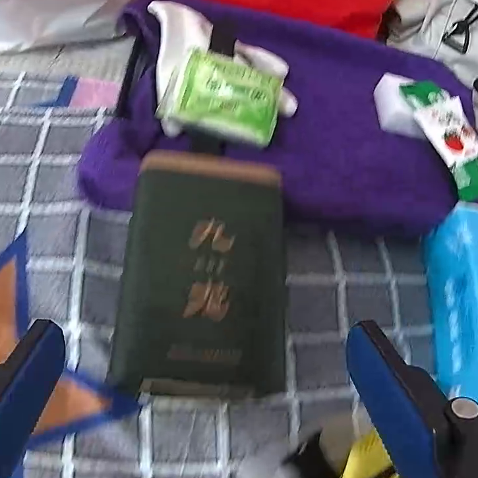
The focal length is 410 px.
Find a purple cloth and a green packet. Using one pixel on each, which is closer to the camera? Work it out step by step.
Purple cloth: at (357, 177), depth ≈ 30.7 cm
Green packet: at (229, 99), depth ≈ 26.2 cm
Depths: 26.2 < 30.7
Answer: green packet
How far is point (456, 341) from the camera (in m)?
0.225
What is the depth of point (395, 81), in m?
0.337
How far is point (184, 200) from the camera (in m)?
0.203
